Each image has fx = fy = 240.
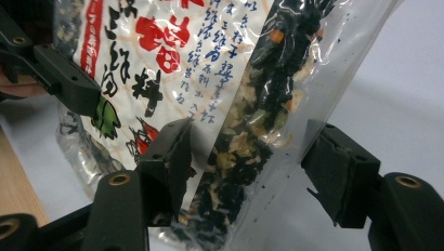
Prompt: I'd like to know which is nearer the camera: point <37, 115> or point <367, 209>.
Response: Point <367, 209> is the nearer one.

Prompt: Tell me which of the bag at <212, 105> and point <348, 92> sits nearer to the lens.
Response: It looks like the bag at <212, 105> is nearer.

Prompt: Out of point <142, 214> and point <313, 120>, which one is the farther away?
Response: That would be point <313, 120>.

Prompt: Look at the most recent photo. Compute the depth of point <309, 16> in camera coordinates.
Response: Around 91 mm.

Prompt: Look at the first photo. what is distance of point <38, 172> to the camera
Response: Maybe 228 mm.

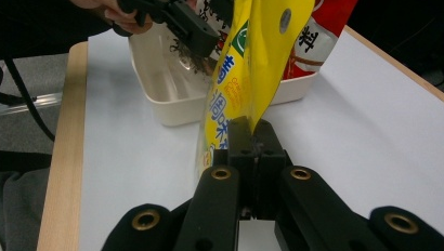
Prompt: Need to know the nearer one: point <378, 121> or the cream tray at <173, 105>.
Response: The cream tray at <173, 105> is in front.

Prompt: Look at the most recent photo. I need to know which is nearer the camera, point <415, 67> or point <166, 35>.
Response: Point <166, 35>, it seems.

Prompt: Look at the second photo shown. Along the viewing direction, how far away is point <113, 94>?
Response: Maybe 339 mm.

